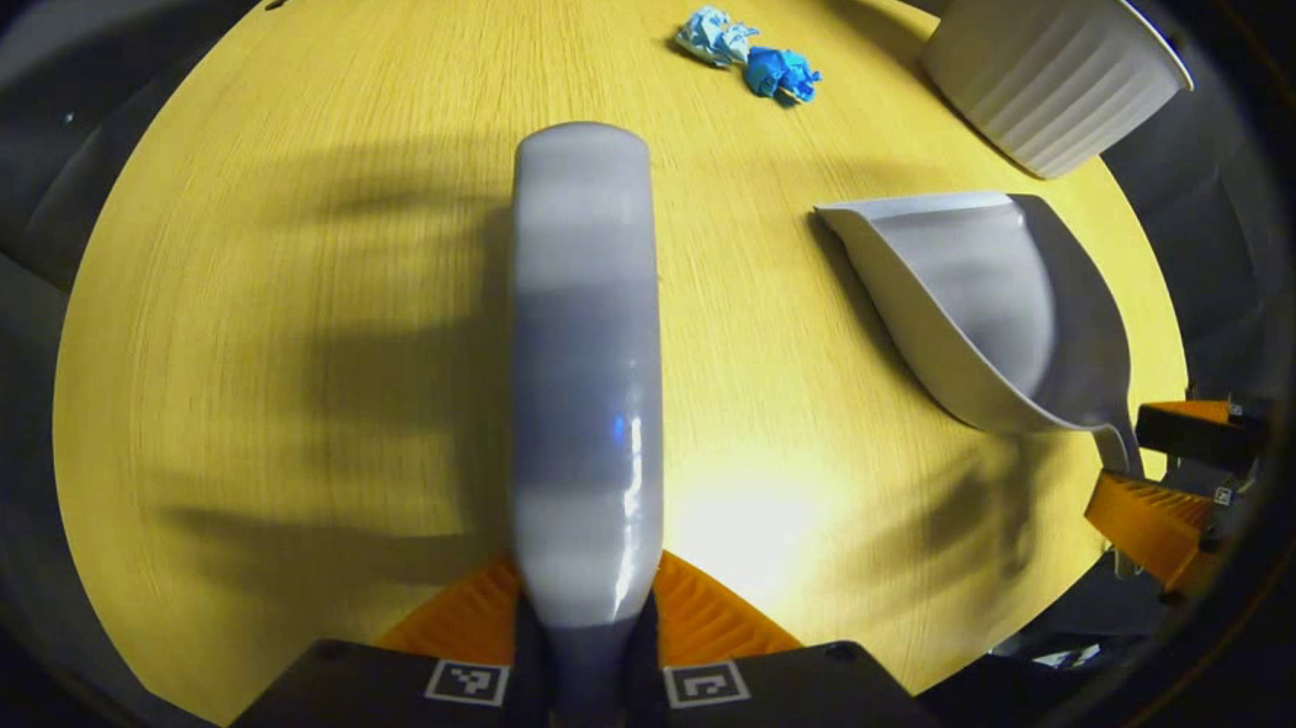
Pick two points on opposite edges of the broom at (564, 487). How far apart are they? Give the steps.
Actual span ~ 3.8 cm
Endpoints: (511, 487), (663, 487)
Span in pixels = 663 - 511 = 152 px
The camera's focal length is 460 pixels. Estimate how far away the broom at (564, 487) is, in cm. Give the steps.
Depth = focal length * actual span / span in pixels = 460 * 3.8 / 152 = 11.5 cm
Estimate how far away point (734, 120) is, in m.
0.222
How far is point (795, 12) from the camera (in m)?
0.277
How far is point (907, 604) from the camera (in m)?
0.161
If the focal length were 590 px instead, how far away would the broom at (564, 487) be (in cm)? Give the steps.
Depth = focal length * actual span / span in pixels = 590 * 3.8 / 152 = 14.8 cm
